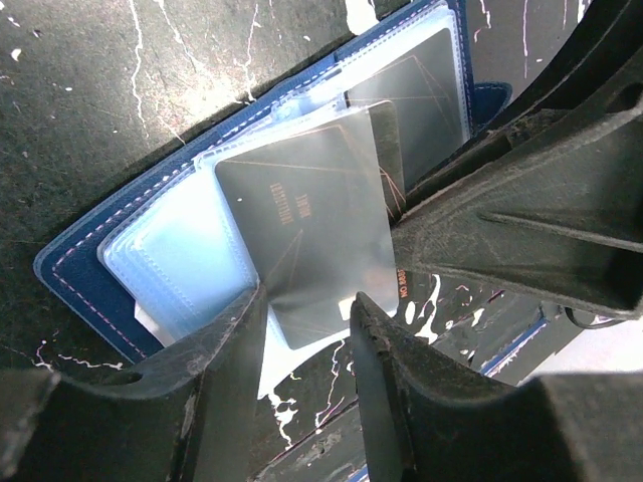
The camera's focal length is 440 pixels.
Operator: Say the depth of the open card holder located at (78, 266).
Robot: Close to 108mm.
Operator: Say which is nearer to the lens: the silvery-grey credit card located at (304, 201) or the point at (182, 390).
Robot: The point at (182, 390) is closer to the camera.
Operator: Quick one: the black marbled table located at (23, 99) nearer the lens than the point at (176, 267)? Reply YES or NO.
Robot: YES
